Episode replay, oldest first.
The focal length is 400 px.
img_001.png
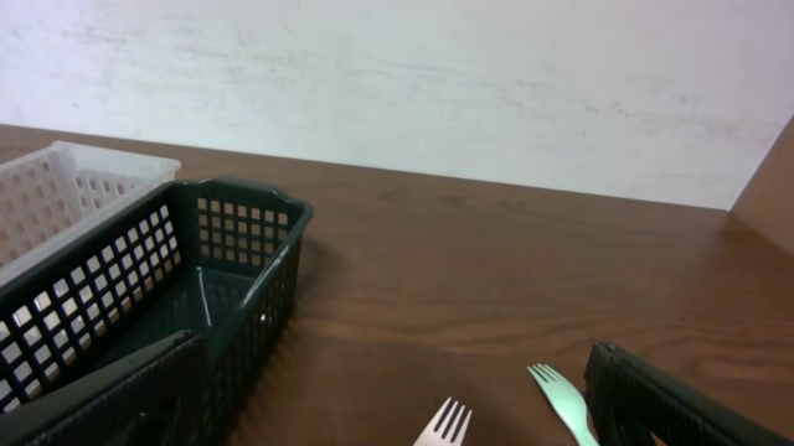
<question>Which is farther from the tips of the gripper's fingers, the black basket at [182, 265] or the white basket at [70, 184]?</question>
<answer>white basket</answer>
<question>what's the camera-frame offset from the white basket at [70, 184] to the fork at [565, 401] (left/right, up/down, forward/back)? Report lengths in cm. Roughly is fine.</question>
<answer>right by 41, down by 16, back by 7</answer>
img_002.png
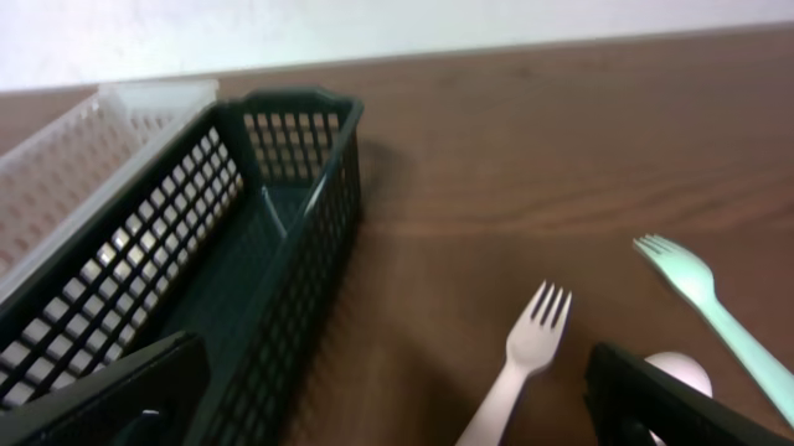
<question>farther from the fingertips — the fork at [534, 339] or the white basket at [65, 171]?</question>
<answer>white basket</answer>
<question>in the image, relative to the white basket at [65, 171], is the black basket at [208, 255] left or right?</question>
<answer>right</answer>
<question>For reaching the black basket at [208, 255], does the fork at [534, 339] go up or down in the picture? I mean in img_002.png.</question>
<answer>up</answer>
